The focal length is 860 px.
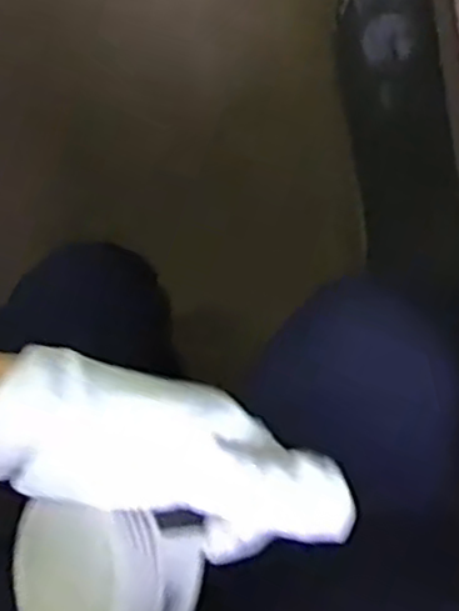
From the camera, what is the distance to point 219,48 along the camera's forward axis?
1.355 m

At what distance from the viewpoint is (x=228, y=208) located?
149.7cm

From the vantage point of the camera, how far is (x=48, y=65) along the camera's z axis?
120.3cm

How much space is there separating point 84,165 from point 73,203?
62 mm

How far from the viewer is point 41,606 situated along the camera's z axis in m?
0.372

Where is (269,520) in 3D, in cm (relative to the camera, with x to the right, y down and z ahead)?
(1.5, 8.4, 35.5)

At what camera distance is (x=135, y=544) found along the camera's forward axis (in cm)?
34.3

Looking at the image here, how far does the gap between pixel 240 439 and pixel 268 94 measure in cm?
114.5

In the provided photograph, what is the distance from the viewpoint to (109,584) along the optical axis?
1.125ft

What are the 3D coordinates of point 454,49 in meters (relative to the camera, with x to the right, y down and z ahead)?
(0.149, -0.171, 0.566)

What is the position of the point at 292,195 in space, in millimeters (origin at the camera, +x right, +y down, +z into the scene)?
(110, -197, 1521)

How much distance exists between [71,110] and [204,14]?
0.267 meters

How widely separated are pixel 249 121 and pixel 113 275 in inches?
27.38

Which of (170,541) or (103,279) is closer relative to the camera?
(170,541)

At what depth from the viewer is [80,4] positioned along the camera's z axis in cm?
123.5

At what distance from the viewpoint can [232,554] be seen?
14.33 inches

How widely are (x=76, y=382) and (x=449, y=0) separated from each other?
0.381 metres

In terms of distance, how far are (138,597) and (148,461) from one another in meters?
0.050

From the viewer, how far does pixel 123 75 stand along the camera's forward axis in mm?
1293
